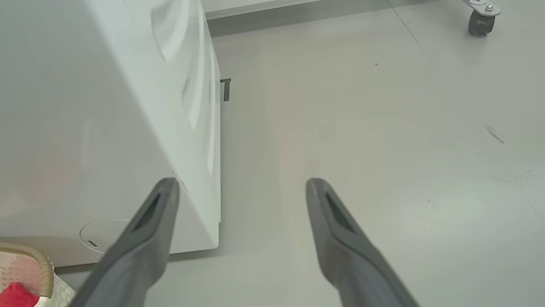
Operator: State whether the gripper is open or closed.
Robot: The gripper is open.
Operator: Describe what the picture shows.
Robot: Two grey gripper fingers reach over a smooth pale grey floor beside a glossy white appliance-like unit, with a woven basket holding something red at the lower left and a caster wheel at the upper right.
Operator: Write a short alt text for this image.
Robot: A robot gripper's view of a pale floor next to a large white appliance-like unit.
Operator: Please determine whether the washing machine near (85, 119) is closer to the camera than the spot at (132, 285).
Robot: no
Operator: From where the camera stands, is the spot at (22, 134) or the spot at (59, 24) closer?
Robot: spot at (59, 24)
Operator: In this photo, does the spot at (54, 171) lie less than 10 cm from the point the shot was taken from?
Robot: no
